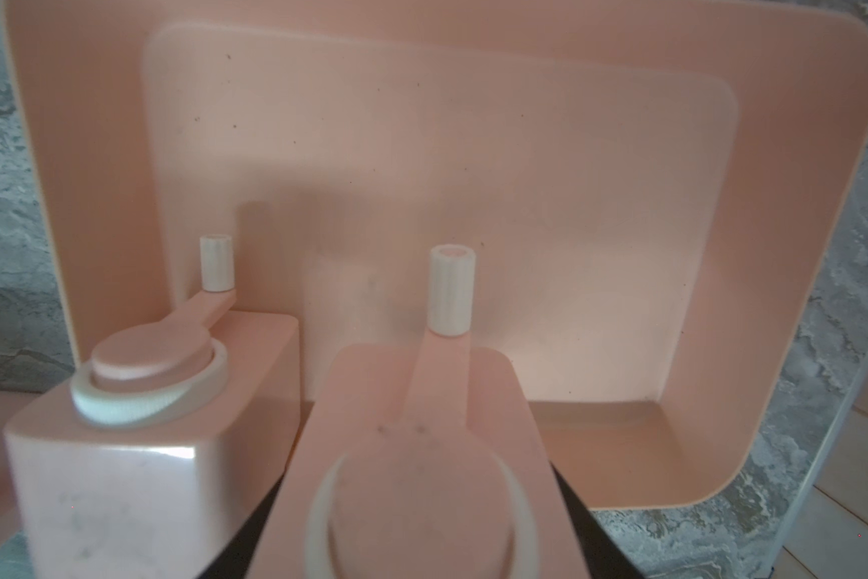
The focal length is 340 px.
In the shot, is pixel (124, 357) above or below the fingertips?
above
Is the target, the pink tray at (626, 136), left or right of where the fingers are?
right
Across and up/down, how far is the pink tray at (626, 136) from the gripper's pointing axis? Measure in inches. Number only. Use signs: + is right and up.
(3.6, 2.8)
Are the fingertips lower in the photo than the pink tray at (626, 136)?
yes
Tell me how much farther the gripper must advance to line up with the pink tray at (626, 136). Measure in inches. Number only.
3.9
